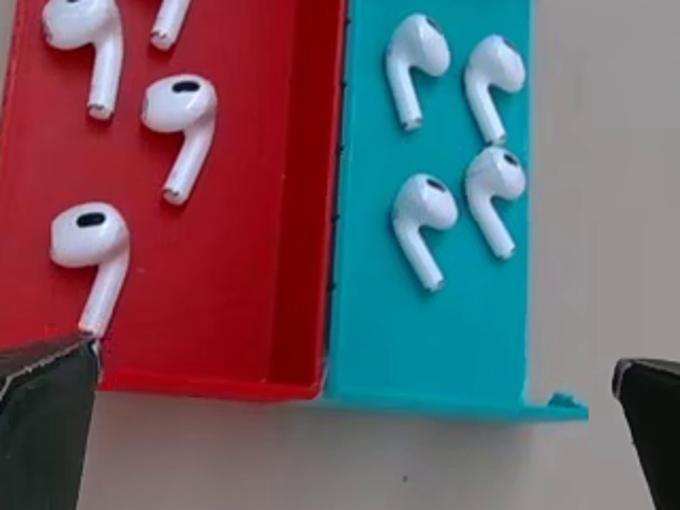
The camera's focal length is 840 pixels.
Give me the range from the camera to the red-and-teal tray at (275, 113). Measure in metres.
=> 0.222 m
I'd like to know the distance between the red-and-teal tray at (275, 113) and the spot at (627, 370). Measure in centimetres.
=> 14.0 cm
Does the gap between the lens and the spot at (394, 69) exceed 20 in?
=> No
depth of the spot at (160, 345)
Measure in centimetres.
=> 19.6 cm
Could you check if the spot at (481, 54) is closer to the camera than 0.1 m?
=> No
